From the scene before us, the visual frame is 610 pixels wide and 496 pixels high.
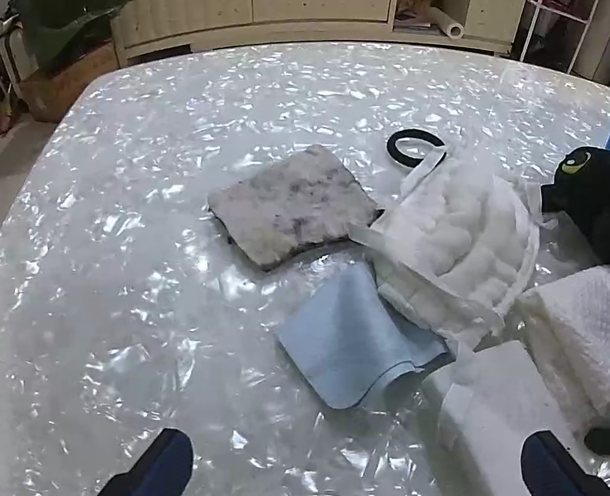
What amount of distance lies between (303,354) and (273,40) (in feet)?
5.103

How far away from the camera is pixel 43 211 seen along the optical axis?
10.76 inches

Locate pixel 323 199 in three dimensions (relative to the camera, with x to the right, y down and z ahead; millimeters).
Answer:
(11, -31, 246)

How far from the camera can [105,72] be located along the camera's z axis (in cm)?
129.0

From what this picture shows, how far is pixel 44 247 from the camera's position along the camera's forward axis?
0.248 m

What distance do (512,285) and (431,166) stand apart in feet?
0.363

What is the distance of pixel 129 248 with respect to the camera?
0.789 ft

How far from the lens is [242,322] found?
202 millimetres

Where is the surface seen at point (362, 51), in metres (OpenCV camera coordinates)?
(0.063, -0.246, 0.435)

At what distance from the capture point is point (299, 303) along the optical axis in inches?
8.21

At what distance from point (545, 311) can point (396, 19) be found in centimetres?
169.6

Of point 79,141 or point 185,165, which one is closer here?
point 185,165

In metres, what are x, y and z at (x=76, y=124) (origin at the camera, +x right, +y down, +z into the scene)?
(-0.252, -0.145, 0.360)

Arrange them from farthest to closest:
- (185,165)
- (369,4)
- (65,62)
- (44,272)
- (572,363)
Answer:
(369,4) > (65,62) > (185,165) > (44,272) > (572,363)

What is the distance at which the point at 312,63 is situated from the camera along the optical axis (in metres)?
0.410

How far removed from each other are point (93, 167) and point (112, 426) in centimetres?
22.9

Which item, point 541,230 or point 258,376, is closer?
point 258,376

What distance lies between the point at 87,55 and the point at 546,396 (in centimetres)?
161.9

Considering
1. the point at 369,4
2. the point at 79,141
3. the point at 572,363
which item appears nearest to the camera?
the point at 572,363

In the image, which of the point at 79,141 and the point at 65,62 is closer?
the point at 79,141

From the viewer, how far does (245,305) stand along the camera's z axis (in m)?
0.209

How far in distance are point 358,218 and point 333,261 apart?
0.031 metres

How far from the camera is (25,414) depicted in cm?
16.8
